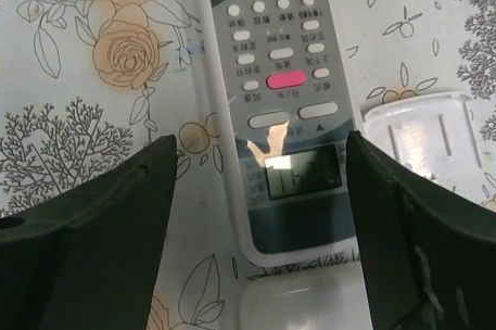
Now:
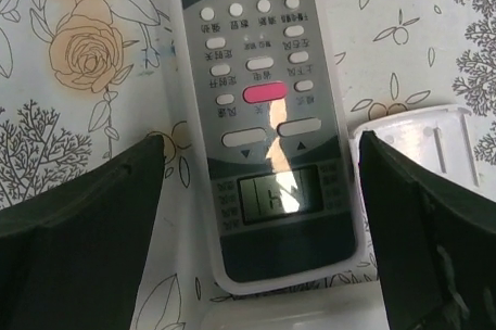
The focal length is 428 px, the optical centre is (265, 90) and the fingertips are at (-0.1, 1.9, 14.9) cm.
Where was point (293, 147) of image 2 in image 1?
[313, 128]
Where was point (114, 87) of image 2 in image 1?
[152, 83]
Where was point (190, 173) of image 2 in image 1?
[223, 159]
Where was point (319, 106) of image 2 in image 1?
[335, 92]
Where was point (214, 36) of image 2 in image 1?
[240, 30]
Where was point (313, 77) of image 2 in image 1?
[328, 66]
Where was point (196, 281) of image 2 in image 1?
[233, 261]
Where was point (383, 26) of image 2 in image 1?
[390, 22]
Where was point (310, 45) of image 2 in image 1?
[325, 37]
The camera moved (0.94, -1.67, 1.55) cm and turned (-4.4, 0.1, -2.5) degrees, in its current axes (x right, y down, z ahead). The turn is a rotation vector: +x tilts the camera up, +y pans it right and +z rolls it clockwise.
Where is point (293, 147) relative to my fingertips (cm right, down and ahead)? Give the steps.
Match in image 1: (313, 128)
Lens distortion: small
With the camera's turn undone = (313, 128) rotated by (4.4, -0.1, 2.5) degrees = (311, 97)
Disparity in y = 97 - 147 = -50 px
Pixels from centre = 97 - 90 = 7 px
Depth = (focal length * move down - pixels from centre * move ahead) / disparity = (428 * (-1.67) - 7 * 1.55) / (-50) = (-714.76 - 10.85) / (-50) = -725.61 / (-50) = 14.5 cm
Right of the camera = (x - centre x) * depth / focal length = (293 - 265) * 14.5 / 428 = 0.9 cm
Down from the camera = (y - centre y) * depth / focal length = (147 - 90) * 14.5 / 428 = 1.9 cm
From the fingertips = (right, down, depth) - fingertips = (0.9, 1.9, 14.5) - (-0.1, 1.9, 14.9) = (1.0, 0.0, -0.4) cm
Would closing now pinch that exact spot? yes
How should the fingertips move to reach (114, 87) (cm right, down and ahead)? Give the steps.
Match in image 1: (152, 83)
Lens distortion: small
With the camera's turn undone = (152, 83) rotated by (4.4, -0.1, 2.5) degrees = (152, 45)
Disparity in y = 45 - 87 = -42 px
Pixels from centre = 45 - 90 = -45 px
Depth = (focal length * move down - pixels from centre * move ahead) / disparity = (428 * (-1.67) - (-45) * 1.55) / (-42) = (-714.76 - (-69.75)) / (-42) = -645.01 / (-42) = 15.4 cm
Right of the camera = (x - centre x) * depth / focal length = (114 - 265) * 15.4 / 428 = -5.4 cm
Down from the camera = (y - centre y) * depth / focal length = (87 - 90) * 15.4 / 428 = -0.1 cm
From the fingertips = (right, down, depth) - fingertips = (-5.4, -0.1, 15.4) - (-0.1, 1.9, 14.9) = (-5.3, -2.0, 0.5) cm
Would closing now pinch that exact spot? no
